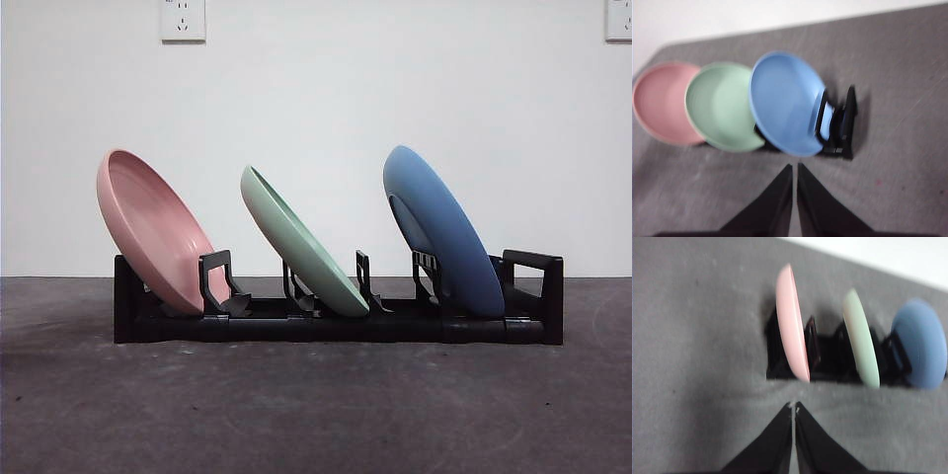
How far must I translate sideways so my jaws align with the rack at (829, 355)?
Right: 7.9 centimetres.
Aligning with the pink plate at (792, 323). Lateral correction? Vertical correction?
Left: 0.3 centimetres, up: 0.8 centimetres.
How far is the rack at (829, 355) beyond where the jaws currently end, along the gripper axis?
Approx. 36.2 centimetres.
